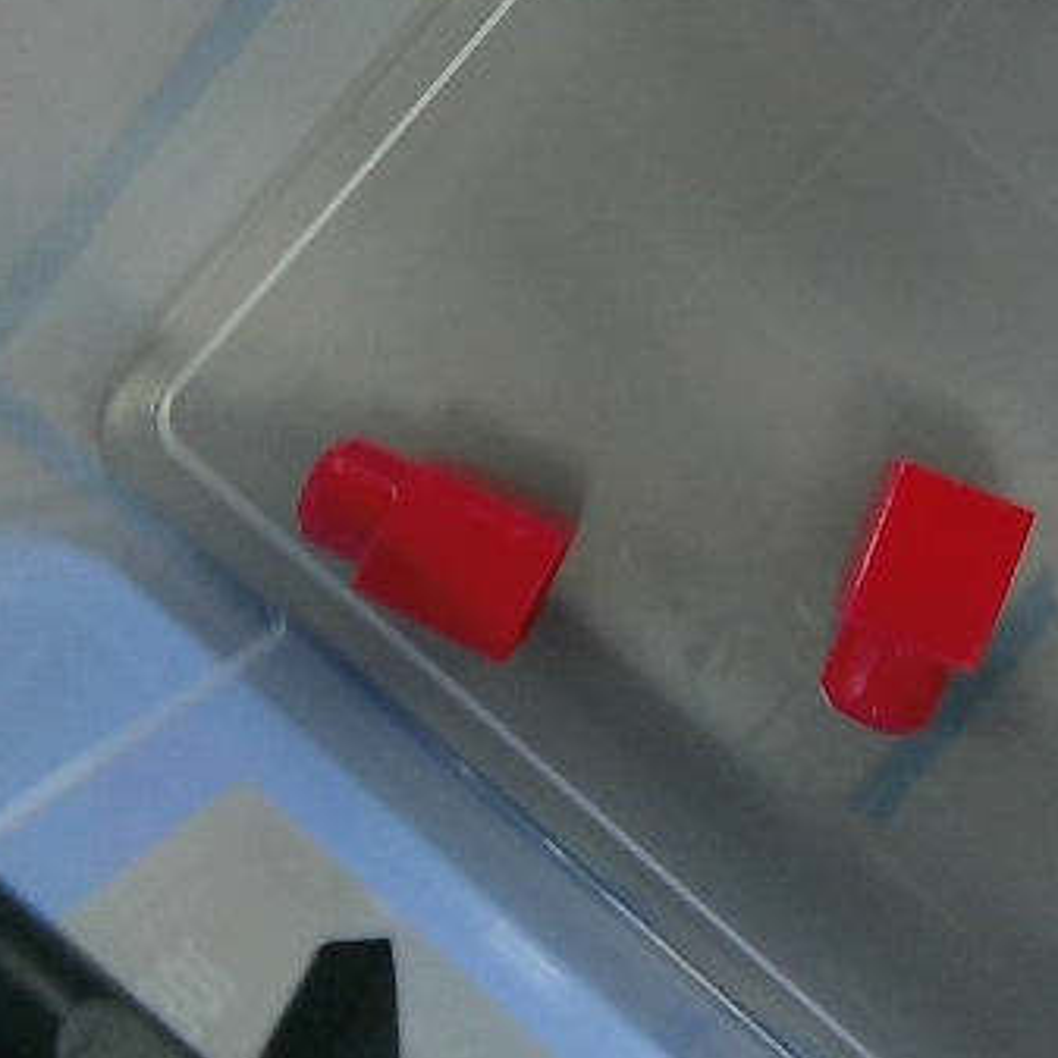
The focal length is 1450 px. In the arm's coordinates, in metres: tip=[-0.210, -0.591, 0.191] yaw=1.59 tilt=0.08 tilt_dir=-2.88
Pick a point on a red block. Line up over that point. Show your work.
Red block: at (447, 547)
Where the gripper would land: (791, 652)
Offset right in the picture ≈ -0.074 m
Offset up in the picture ≈ 0.029 m
Picture right, in the arm's axes = (cos(yaw), sin(yaw)) = (cos(1.59), sin(1.59)) = (-0.019, 1.000)
Picture up, in the arm's axes = (-sin(yaw), cos(yaw)) = (-1.000, -0.019)
Move = offset right × picture right + offset up × picture up = -0.074 × (-0.019, 1.000) + 0.029 × (-1.000, -0.019) = (-0.028, -0.075) m
Goal = tip + move = (-0.210, -0.591) + (-0.028, -0.075) = (-0.238, -0.666) m
Distance to move = √((-0.028)² + (-0.075)²) = 0.080 m
Lined up before the move (within 0.02 m)? 0.080 ≥ 0.02, so no
